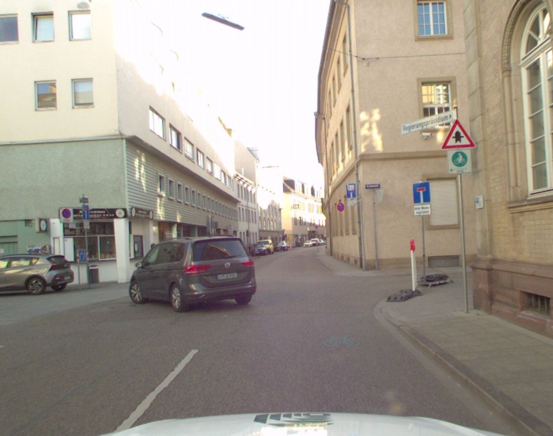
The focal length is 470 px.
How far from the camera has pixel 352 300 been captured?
10.8 metres

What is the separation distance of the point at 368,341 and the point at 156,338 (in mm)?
3236

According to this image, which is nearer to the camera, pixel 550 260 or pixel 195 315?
pixel 550 260

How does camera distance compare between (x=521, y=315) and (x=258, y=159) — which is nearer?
(x=521, y=315)

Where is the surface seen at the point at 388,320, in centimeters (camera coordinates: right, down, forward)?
(204, 184, 840)

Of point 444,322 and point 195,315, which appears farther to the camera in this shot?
point 195,315

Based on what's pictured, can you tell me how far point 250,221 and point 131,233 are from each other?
42.4 metres

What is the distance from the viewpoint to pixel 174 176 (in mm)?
28606

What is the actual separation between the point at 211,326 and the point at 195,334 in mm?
568

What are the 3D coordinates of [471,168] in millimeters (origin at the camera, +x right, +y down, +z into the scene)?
(3289, -812, 7843)

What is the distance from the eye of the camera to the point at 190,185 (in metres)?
32.5

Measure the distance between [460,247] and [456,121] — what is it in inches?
523

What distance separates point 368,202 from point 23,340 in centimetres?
1521

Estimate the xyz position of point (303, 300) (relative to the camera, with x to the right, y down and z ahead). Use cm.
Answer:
(66, 195, 1107)

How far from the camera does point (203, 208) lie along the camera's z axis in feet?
119

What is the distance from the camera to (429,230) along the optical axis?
20.2 metres

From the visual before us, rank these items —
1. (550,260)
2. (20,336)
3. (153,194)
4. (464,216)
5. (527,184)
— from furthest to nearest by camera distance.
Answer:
(153,194), (464,216), (20,336), (527,184), (550,260)

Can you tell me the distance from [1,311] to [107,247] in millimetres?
9613

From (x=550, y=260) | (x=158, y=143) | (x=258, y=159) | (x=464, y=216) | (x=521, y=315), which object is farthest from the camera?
(x=258, y=159)

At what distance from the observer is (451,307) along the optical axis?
28.0 feet

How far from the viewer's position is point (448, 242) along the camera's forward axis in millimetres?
20191

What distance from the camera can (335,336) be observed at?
705cm

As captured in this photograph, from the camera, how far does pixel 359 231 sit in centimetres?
2151
